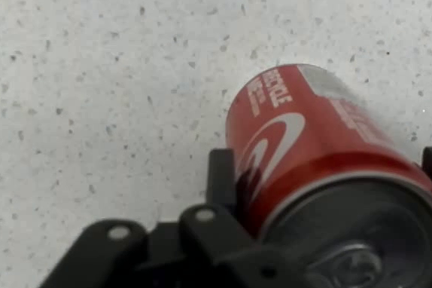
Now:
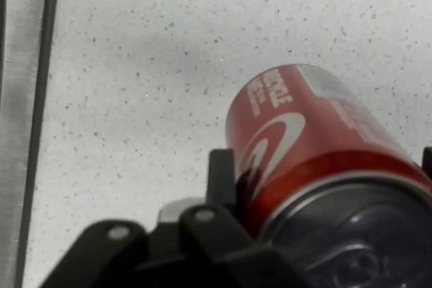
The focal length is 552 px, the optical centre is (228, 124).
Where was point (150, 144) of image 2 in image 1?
[148, 139]
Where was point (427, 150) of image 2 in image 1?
on the gripper
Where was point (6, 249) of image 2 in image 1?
out of view
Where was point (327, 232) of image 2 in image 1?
moved
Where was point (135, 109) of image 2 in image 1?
[130, 75]
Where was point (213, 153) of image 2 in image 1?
on the gripper
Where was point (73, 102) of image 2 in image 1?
[25, 51]
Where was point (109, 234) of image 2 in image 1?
on the gripper
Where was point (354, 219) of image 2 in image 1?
moved
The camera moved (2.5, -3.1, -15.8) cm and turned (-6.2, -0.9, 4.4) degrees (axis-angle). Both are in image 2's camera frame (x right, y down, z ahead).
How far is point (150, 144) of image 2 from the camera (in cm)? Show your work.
Match in image 1: (148, 139)
Lens distortion: small
Without the rotation = (148, 139) rotated by (6.2, 0.9, -4.4) degrees = (156, 85)
Shift in y = 85 - 144 = -59 px
Pixels from centre = 85 - 124 = -39 px
Depth = (focal length * move down - pixels from centre * move ahead) / shift = (552 * (-3.1) - (-39) * (-15.8)) / (-59) = (-1711.2 - 616.2) / (-59) = -2327.4 / (-59) = 39.4 cm
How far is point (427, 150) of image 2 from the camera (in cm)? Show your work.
Match in image 1: it moves with the camera, so can't triangulate
Estimated depth ~ 16.7 cm
